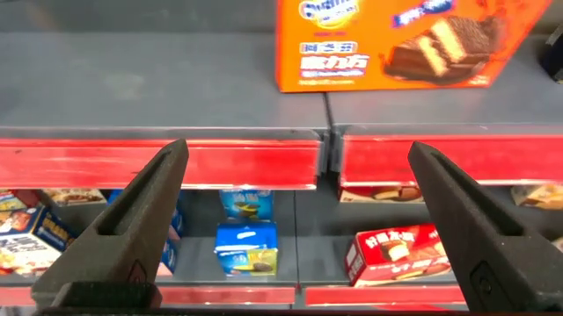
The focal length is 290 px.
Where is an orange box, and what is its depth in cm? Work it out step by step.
Pixel: (397, 44)
Edges: (276, 46), (519, 46)
Apparent size = 519 - 276 = 243 px
Actual size ~ 17.8 cm
Distance from the camera = focal length * actual size / apparent size = 290 * 17.8 / 243 = 21.2 cm
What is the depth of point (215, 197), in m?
0.648
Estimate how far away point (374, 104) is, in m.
0.226
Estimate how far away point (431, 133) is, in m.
0.211
